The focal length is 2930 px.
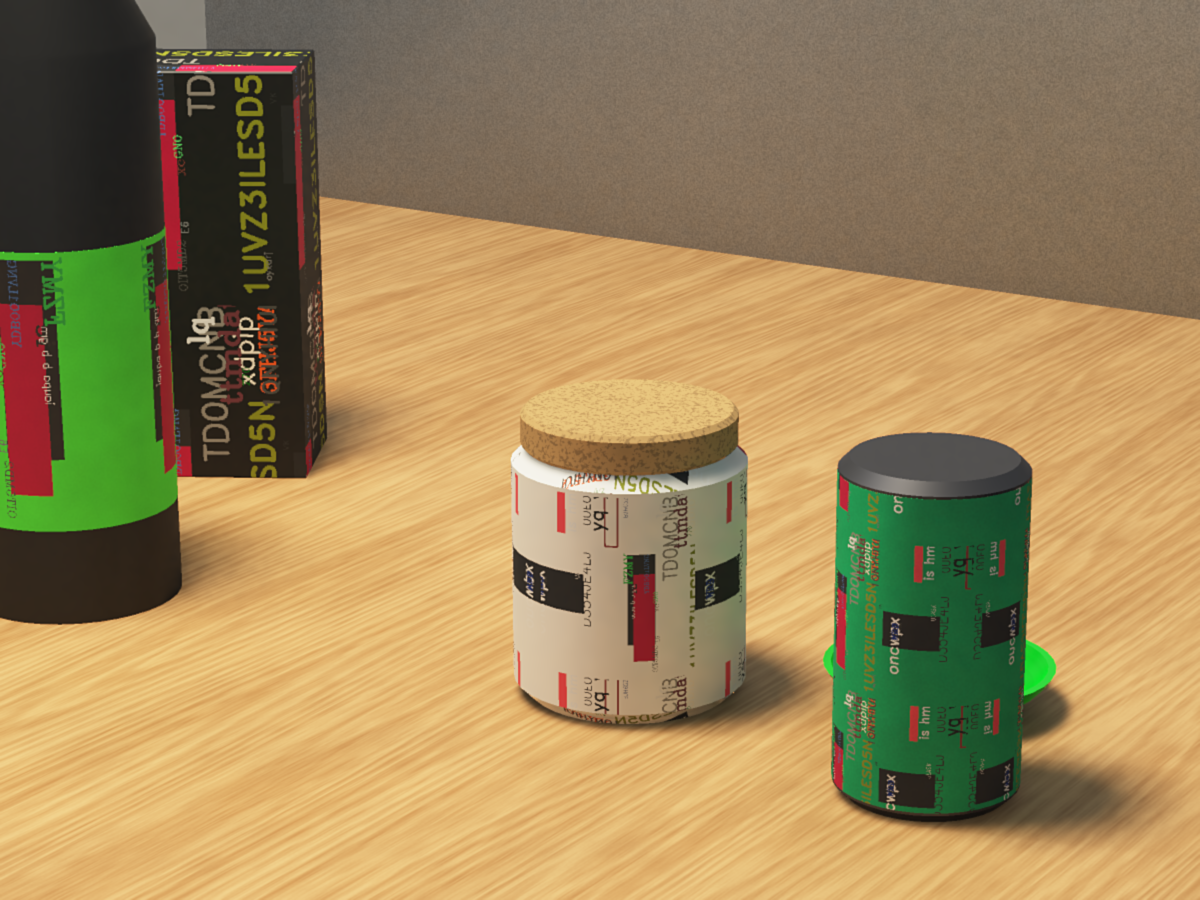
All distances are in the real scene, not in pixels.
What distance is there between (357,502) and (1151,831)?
1.560ft

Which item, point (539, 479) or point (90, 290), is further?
point (90, 290)

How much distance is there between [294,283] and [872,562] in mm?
457

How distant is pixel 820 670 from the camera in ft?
3.736

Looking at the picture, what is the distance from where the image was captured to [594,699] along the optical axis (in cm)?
108.0

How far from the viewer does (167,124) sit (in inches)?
52.61

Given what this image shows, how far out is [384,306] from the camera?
5.595 ft

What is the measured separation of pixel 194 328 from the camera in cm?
136.4

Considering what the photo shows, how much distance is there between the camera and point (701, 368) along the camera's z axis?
1.570 meters

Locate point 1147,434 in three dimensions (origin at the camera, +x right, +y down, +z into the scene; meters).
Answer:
(0.271, -0.008, 1.447)

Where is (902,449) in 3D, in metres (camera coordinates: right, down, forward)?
(0.104, 0.000, 1.001)

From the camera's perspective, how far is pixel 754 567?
125.7 cm

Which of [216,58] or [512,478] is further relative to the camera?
[216,58]

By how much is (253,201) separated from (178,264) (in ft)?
0.154

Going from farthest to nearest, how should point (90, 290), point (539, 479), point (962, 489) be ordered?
point (90, 290), point (539, 479), point (962, 489)

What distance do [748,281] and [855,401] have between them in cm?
26.9

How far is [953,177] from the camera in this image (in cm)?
173.1

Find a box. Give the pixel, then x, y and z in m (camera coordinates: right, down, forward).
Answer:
(243, 260), at (-0.165, -0.088, 1.353)
